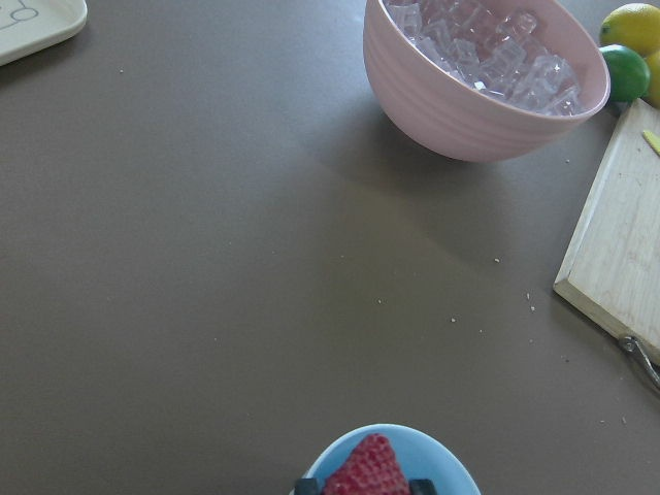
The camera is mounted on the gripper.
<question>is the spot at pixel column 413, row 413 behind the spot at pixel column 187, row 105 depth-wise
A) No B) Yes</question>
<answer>A</answer>
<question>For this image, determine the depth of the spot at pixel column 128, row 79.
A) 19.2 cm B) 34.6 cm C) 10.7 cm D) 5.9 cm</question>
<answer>B</answer>
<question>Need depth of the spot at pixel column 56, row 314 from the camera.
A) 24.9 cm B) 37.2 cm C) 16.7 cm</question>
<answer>A</answer>
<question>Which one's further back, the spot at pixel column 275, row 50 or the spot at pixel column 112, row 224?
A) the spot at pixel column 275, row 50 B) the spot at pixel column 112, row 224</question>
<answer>A</answer>
